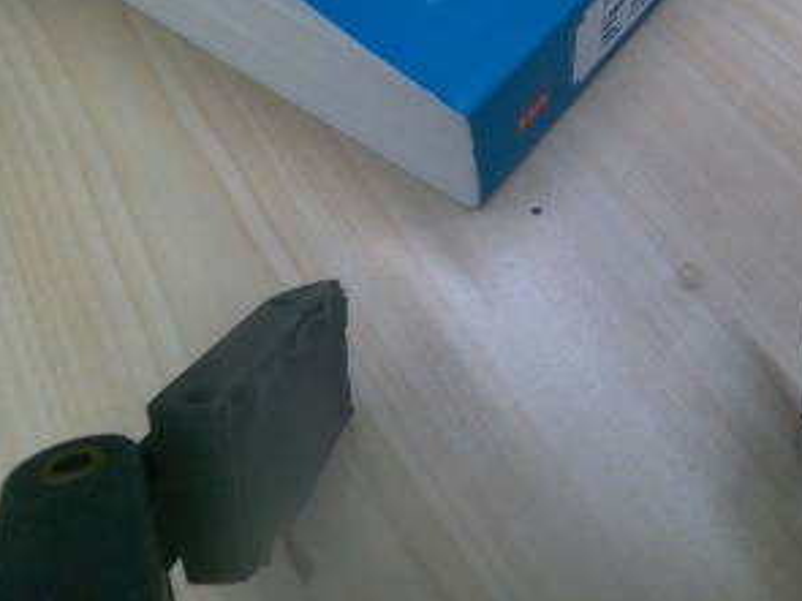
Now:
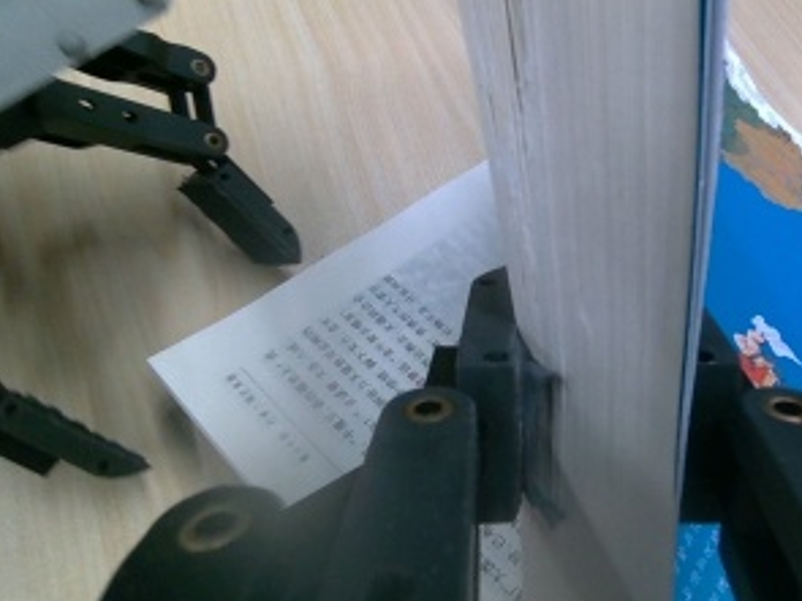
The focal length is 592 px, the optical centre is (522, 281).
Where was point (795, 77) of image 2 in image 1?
out of view
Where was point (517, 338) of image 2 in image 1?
moved
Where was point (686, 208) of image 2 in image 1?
moved
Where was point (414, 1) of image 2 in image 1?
out of view
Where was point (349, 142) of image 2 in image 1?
out of view
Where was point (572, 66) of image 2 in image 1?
moved
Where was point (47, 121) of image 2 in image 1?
out of view
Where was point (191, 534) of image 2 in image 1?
on the gripper
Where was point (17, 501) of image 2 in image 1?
out of view
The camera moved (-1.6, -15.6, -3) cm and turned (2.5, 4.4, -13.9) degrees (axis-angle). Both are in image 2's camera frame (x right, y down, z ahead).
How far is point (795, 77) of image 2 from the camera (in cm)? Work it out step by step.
Match in image 1: out of view, so can't triangulate
Estimated depth ≈ 32.4 cm
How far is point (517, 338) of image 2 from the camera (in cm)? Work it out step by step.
Match in image 1: it moved, so can't triangulate
Estimated depth ≈ 8.8 cm
